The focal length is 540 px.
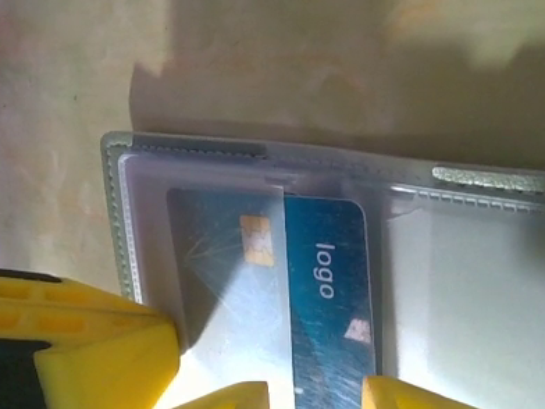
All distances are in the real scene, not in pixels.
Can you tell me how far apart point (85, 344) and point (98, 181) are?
0.071 m

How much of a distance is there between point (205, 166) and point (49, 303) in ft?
0.173

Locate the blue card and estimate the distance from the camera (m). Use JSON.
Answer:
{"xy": [324, 310], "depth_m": 0.110}

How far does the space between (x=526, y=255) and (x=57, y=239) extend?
0.555 feet

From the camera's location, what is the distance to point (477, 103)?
3.53 inches

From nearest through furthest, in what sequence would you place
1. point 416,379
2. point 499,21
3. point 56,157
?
point 499,21
point 416,379
point 56,157

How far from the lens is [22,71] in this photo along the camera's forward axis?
19.1 cm

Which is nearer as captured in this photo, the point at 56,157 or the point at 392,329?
the point at 392,329

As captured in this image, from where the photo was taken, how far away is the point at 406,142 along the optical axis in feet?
0.329

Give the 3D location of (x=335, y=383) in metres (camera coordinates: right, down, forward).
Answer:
(0.013, 0.037, 0.114)

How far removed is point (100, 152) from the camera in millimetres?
170

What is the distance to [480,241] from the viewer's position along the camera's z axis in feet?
0.294

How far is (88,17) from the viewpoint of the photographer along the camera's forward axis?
0.158 m

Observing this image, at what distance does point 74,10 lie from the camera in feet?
0.530

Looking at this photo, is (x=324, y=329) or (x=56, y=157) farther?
(x=56, y=157)

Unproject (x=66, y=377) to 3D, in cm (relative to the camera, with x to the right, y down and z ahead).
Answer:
(-4.1, 3.5, 11.1)

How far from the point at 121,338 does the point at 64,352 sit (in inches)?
0.63

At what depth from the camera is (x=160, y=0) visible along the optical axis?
0.136 m
